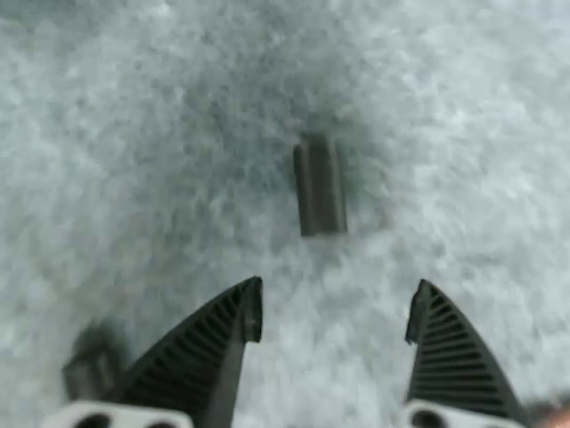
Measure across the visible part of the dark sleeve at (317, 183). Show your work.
Actual size ~ 1.7 cm
Edge pixels: (296, 186), (341, 181)
Size in pixels = sqrt((341 - 296)**2 + (186 - 181)**2) = 45 px
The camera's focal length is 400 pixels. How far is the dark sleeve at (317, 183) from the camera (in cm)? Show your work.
Depth = focal length * actual size / size in pixels = 400 * 1.7 / 45 = 15.1 cm
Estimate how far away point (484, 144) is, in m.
0.166
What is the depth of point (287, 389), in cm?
15.4
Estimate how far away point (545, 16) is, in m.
0.172
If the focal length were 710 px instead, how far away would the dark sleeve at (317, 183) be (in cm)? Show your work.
Depth = focal length * actual size / size in pixels = 710 * 1.7 / 45 = 26.8 cm
